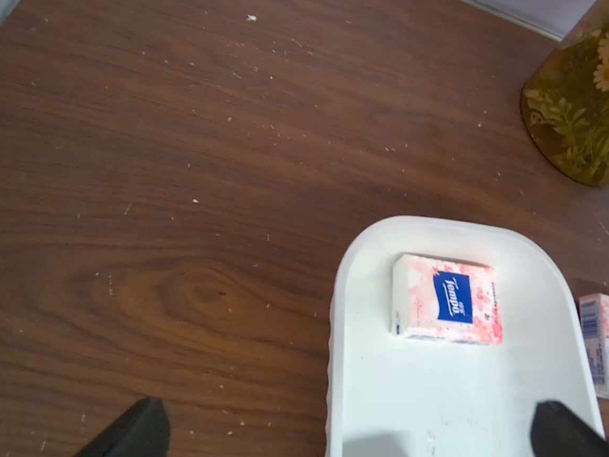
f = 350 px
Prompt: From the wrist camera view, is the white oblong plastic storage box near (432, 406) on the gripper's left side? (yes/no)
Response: No

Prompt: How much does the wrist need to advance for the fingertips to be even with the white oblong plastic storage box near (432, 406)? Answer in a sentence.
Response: The forward offset of the white oblong plastic storage box near (432, 406) from the gripper's fingertips along the gripper's axis is 3.9 in.

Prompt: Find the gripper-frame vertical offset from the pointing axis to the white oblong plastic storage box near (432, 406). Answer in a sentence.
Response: The TCP, moving up or down in the gripper's own frame to center on the white oblong plastic storage box near (432, 406), needs to go 5.5 in down.

